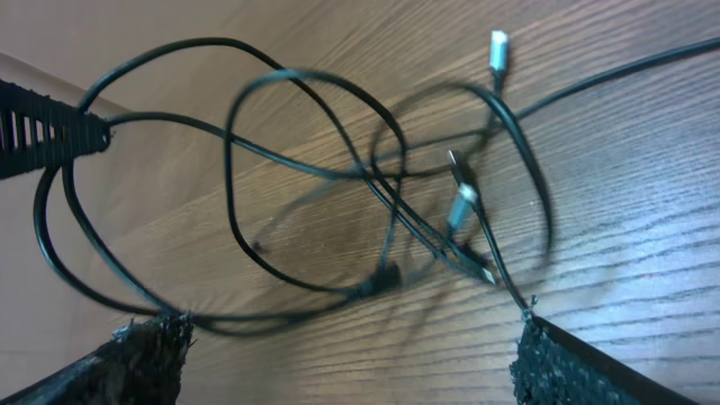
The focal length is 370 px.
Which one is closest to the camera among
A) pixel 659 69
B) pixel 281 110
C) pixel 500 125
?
pixel 659 69

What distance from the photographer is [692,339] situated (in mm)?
175

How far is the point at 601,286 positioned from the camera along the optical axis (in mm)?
204

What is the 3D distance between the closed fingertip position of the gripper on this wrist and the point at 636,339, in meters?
0.177

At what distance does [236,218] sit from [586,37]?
1.365 ft

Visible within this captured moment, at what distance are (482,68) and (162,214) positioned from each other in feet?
1.934

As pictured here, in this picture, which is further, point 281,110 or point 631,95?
point 281,110

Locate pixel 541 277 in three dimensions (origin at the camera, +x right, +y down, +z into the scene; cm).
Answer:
(11.5, 4.8, 22.5)

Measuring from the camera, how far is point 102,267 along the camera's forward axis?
79.1 cm

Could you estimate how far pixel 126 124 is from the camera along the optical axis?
1008mm

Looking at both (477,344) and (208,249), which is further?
(208,249)

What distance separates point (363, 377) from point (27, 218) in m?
0.911

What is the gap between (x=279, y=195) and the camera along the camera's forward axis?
17.05 inches

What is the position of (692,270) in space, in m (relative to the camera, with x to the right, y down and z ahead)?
(0.168, 0.035, 0.182)

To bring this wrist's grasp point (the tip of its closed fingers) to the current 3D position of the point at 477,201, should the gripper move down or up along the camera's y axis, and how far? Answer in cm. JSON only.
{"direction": "up", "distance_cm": 3.4}

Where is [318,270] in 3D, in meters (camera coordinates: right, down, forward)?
(-0.037, 0.068, 0.355)

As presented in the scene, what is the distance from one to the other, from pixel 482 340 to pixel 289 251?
0.723ft

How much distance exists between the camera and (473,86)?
298 millimetres

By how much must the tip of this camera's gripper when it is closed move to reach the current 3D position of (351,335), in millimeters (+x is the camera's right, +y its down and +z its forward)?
(-4, 79, 213)

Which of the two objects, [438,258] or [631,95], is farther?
[438,258]

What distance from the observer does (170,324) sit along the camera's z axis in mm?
86

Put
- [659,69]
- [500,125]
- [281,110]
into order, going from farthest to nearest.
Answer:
[281,110], [500,125], [659,69]

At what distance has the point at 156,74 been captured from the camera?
85.6 centimetres

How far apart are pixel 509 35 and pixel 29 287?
1011 mm

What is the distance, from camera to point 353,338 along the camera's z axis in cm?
30.6

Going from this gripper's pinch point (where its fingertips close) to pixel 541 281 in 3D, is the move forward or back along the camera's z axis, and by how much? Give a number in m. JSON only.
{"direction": "forward", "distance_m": 0.130}

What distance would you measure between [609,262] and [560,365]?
163 millimetres
